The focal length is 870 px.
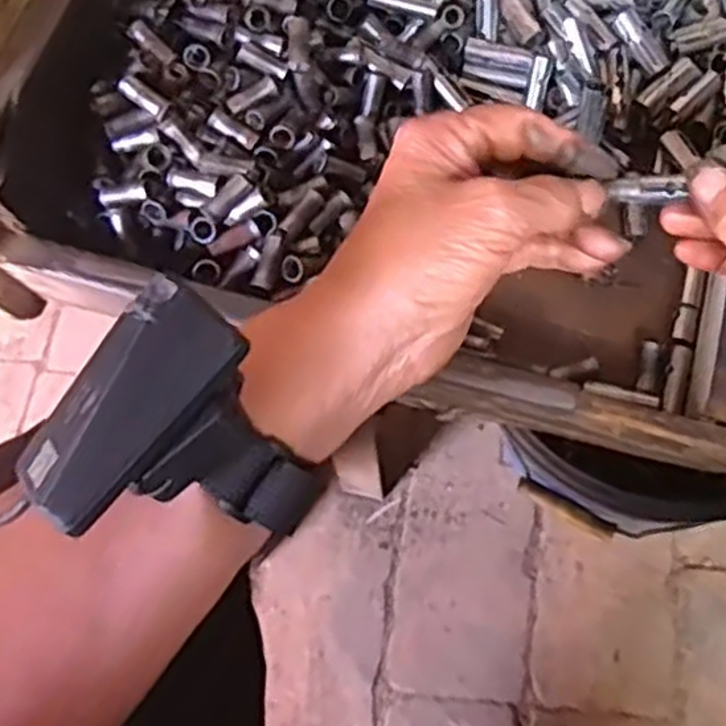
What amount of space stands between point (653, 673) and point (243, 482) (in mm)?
570

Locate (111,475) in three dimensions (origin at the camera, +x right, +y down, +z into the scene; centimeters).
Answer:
(-6.7, 2.9, 25.8)

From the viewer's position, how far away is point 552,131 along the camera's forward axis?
32.7 cm

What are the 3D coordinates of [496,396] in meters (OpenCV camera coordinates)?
(0.059, 0.013, 0.380)

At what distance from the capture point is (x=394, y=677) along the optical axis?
769mm

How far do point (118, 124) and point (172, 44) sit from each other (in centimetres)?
5.0

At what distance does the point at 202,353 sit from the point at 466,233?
0.313 ft

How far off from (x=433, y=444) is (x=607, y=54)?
445 millimetres

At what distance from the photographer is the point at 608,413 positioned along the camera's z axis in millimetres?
379

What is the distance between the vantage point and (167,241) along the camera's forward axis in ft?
1.397

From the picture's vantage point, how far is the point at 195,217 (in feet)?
1.356

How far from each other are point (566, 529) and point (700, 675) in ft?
0.500

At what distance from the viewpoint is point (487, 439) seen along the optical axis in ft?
2.643

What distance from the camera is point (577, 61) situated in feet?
1.442

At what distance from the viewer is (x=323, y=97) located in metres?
0.432

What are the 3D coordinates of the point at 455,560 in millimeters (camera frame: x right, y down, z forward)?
(84, 165, 785)

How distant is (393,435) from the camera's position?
798 millimetres

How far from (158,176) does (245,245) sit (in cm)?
5.2
